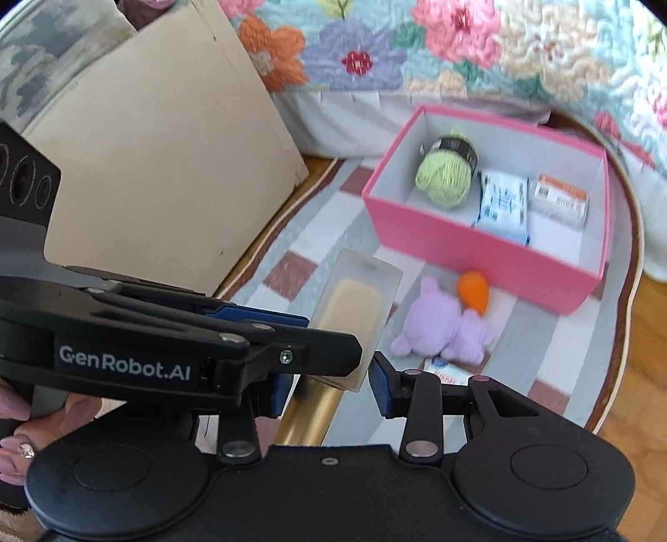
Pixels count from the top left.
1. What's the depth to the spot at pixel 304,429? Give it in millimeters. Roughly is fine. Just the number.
115
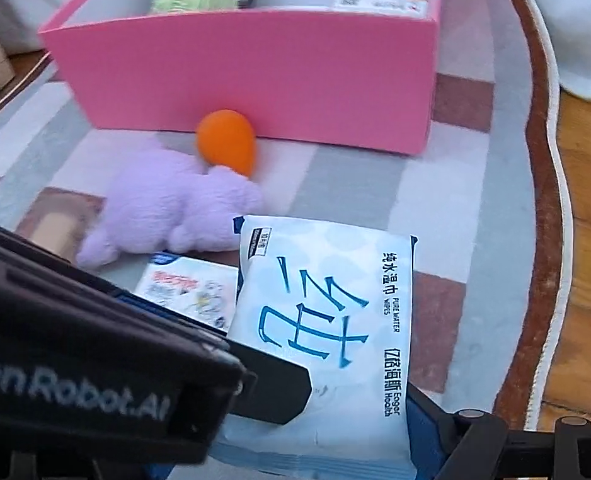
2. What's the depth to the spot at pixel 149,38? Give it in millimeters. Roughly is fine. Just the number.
260
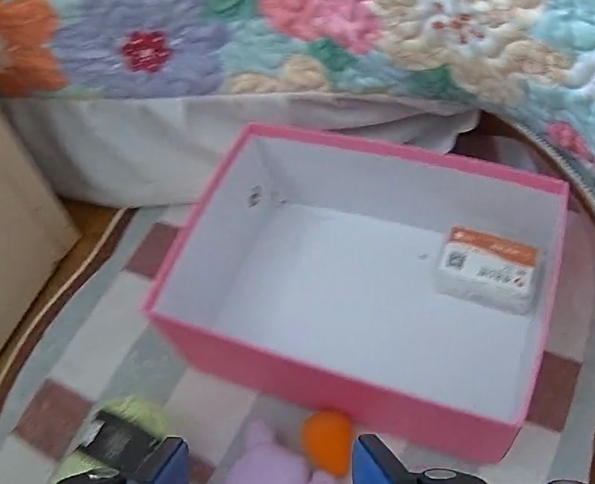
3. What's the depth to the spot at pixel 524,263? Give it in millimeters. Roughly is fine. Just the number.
434
